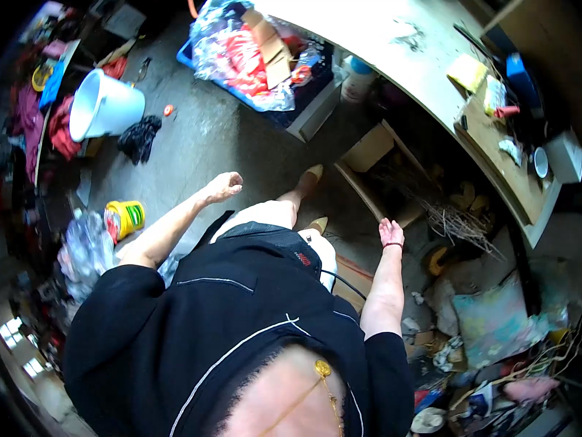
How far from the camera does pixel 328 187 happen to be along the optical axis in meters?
1.219

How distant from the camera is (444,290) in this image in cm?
108.0

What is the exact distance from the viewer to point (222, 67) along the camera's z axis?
0.583 m

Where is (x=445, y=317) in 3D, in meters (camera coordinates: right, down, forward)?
(0.950, 0.609, 1.043)

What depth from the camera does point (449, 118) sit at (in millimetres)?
432

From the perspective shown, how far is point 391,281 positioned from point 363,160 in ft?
1.987

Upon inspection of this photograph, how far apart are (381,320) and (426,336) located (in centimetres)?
139.2

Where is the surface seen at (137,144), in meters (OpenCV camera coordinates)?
(-1.174, -0.562, 1.341)

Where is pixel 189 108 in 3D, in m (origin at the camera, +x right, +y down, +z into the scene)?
(-0.688, -0.732, 1.258)

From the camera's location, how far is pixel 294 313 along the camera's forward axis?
236 millimetres

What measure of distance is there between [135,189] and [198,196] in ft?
4.866

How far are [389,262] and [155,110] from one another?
1.737 metres

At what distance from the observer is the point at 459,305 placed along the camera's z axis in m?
0.952

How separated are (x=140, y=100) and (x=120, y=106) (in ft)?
0.589

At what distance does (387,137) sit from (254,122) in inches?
29.31

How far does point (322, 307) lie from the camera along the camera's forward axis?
25.8cm

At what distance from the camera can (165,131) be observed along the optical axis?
134.0 centimetres

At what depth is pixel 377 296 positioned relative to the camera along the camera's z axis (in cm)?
40.6
